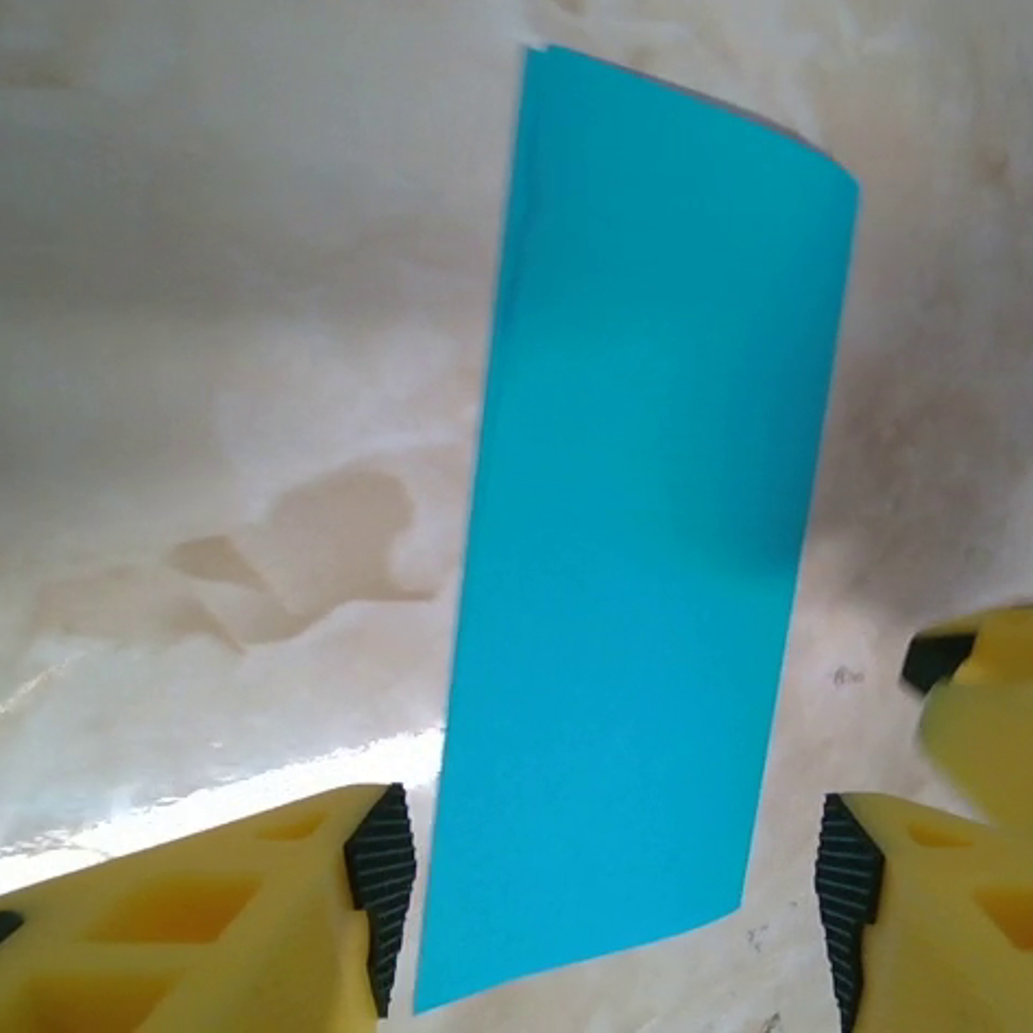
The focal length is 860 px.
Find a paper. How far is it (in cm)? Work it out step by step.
Location: (678, 236)
Edges: (586, 958), (695, 98)
Apparent span = √((695 − 586)² + (958 − 98)²) = 867 px
Physical span ≈ 19.6 cm
Distance = focal length × physical span / apparent span = 860 × 19.6 / 867 = 19.4 cm
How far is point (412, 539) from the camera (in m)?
0.16
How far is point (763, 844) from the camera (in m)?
0.24
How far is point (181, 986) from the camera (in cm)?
5.6
